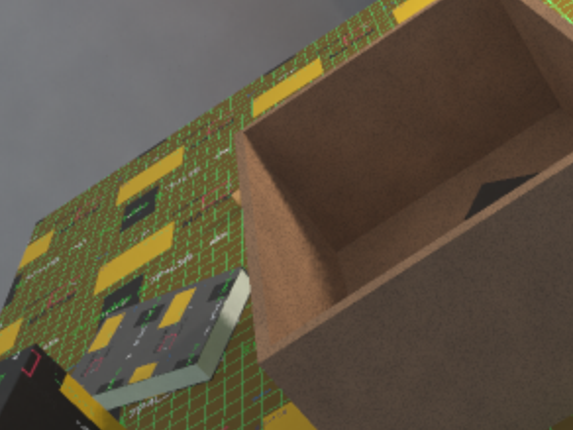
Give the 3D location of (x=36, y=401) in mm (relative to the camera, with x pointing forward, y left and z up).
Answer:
(714, 177, -133)

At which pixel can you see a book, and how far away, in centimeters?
(163, 342), 104.7 centimeters

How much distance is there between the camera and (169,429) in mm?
959

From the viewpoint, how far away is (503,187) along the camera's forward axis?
0.869m

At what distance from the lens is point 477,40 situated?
3.064 feet

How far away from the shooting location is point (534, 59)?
3.097ft

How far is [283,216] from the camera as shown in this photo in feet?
2.915

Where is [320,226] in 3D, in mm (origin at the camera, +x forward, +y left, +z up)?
(1008, -36, -12)

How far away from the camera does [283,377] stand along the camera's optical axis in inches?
24.18

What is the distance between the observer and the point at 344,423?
2.081ft

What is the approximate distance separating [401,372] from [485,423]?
7.7 centimetres

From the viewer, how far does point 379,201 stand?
3.284ft
